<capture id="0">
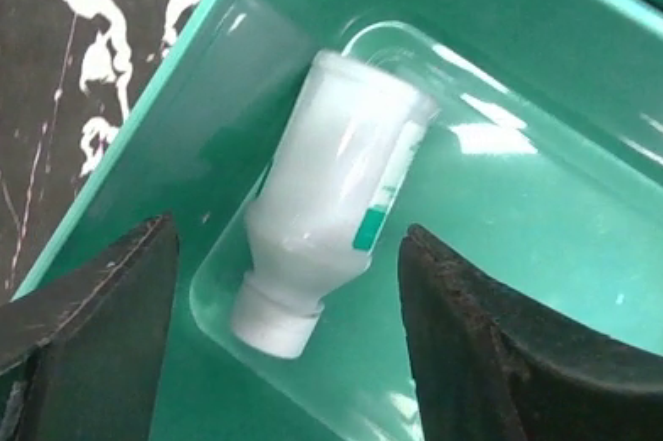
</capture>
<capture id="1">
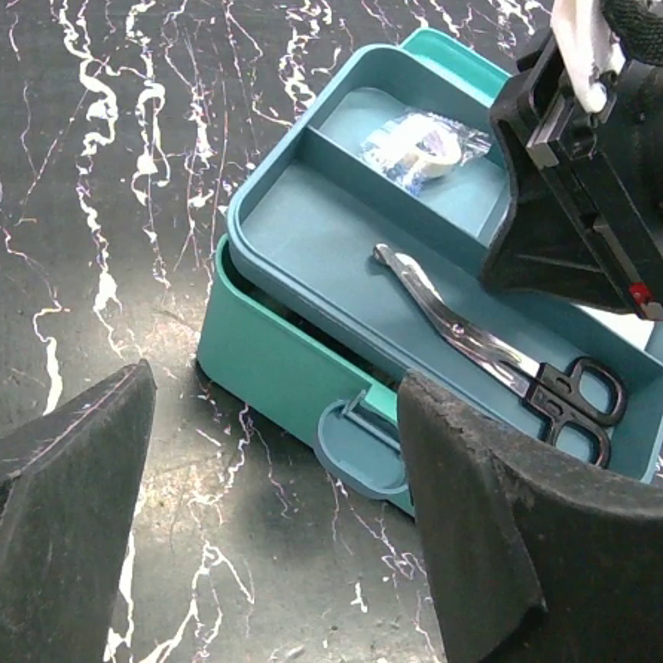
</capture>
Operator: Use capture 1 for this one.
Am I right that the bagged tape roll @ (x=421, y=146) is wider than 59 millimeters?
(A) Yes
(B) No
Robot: (B) No
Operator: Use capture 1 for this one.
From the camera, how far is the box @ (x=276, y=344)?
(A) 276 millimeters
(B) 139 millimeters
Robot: (A) 276 millimeters
